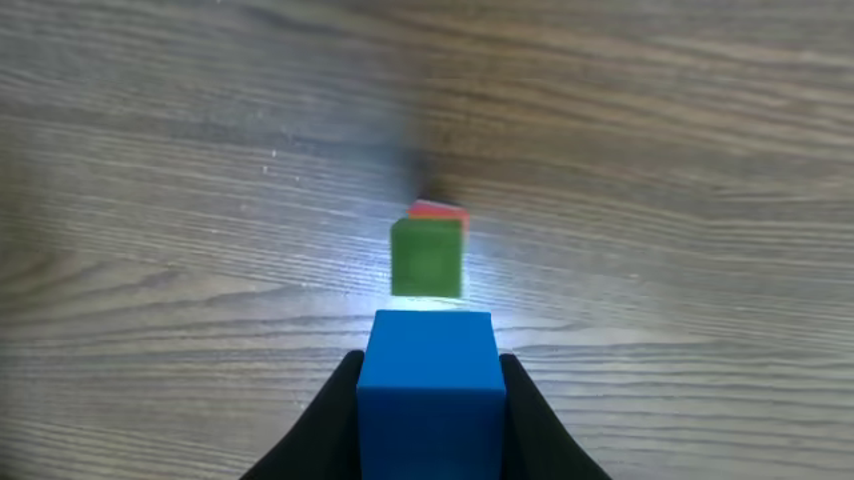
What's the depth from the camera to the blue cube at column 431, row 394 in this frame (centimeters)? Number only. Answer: 7.2
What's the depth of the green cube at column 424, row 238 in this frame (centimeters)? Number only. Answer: 18.2
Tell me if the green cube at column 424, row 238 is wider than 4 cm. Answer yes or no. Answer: no
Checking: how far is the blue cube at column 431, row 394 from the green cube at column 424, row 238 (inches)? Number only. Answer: 4.4
